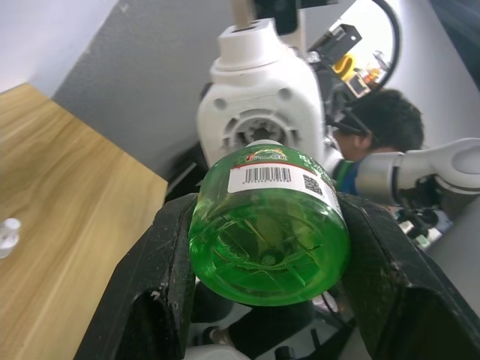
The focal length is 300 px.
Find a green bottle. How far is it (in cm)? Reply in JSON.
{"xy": [268, 239], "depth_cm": 7.5}
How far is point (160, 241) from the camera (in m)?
0.070
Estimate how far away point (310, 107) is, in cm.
11.3
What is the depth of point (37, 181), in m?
0.381
